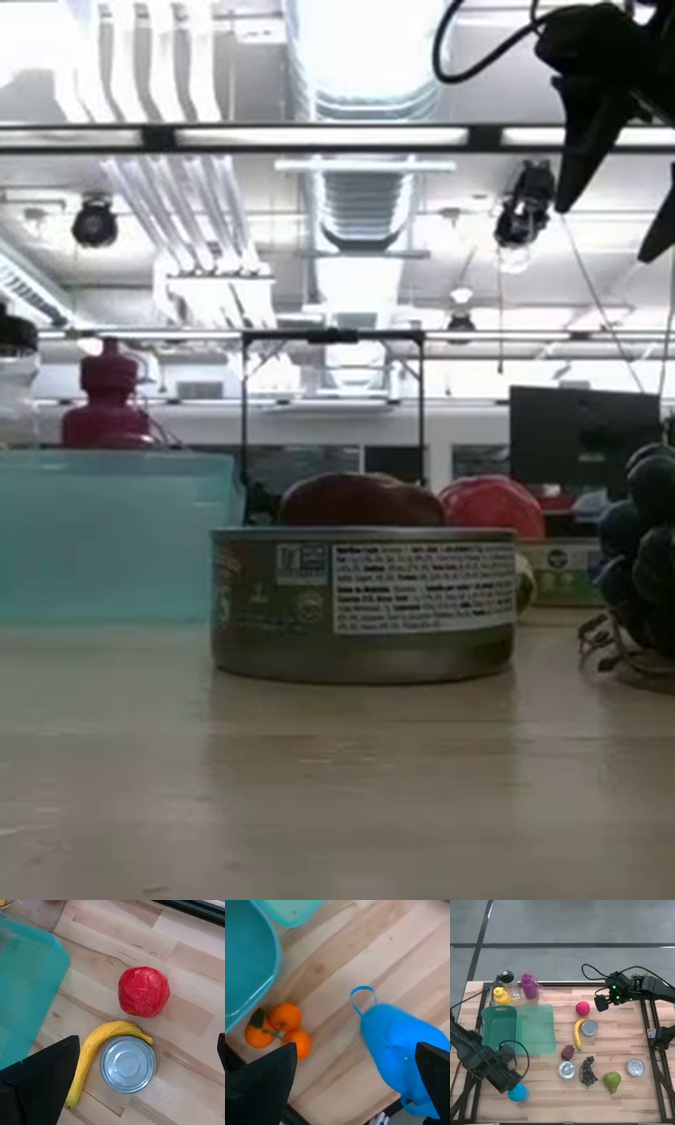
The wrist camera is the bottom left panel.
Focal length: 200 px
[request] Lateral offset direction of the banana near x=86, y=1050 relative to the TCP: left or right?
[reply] Left.
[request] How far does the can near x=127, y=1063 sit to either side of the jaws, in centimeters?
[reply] Left 2.0cm.
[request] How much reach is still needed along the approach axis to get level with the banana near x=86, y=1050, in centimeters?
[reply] ~18.6cm.
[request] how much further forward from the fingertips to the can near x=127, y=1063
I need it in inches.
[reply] ~6.6in.
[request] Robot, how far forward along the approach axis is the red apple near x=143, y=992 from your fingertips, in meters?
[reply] ~0.173m.
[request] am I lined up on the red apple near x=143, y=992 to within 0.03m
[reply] Yes.
